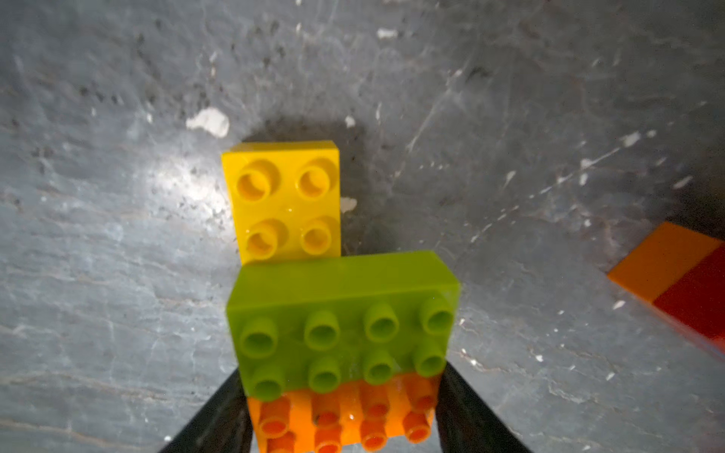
How far forward until the jaws are level with the yellow brick at (286, 200) (mm)? Use a full sentence.
The remaining forward travel before the fingers are even with the yellow brick at (286, 200) is 7 millimetres.
Find the offset of the orange brick at (345, 419) from the fingertip point, expressed in the gripper frame. Measure in mm. Use a full sentence.
My fingers reach the orange brick at (345, 419) once I move 2 millimetres to the left, 8 millimetres down and 11 millimetres back.
What lateral offset do the fingertips have to make up to be aligned with the yellow brick at (286, 200) (mm)? Use a full sentence.
The side-to-side move that centers the gripper on the yellow brick at (286, 200) is 19 millimetres to the left.
